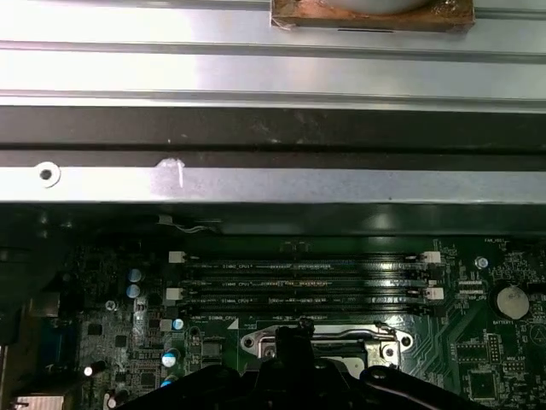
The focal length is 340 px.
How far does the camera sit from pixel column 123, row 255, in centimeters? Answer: 20.8 centimeters
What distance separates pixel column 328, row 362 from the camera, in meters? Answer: 0.116 meters
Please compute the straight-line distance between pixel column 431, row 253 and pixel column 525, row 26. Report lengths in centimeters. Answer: 21.5 centimeters
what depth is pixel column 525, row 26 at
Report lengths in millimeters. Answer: 266 millimeters
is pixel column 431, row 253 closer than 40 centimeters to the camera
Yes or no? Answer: Yes
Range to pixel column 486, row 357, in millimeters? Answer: 204 millimeters
